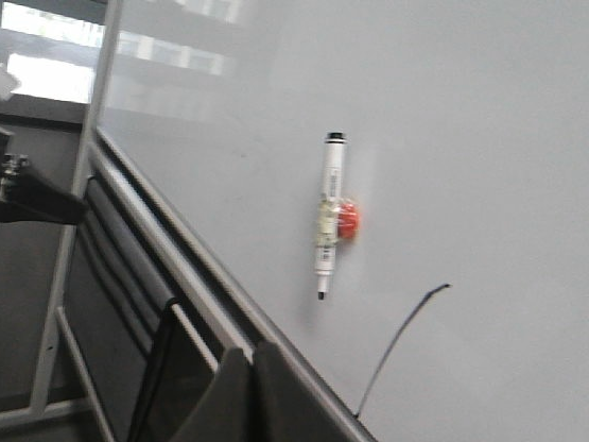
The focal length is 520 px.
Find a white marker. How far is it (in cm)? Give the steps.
Pixel: (335, 142)
Edges: (321, 299), (336, 133)
Span in the image = sqrt((336 - 321)^2 + (299 - 133)^2) = 167 px
Real span: about 13.5 cm
Depth = focal length * real span / span in the image = 520 * 13.5 / 167 = 42.0 cm
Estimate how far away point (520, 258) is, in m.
0.310
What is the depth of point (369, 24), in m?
0.408
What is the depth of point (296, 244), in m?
0.479
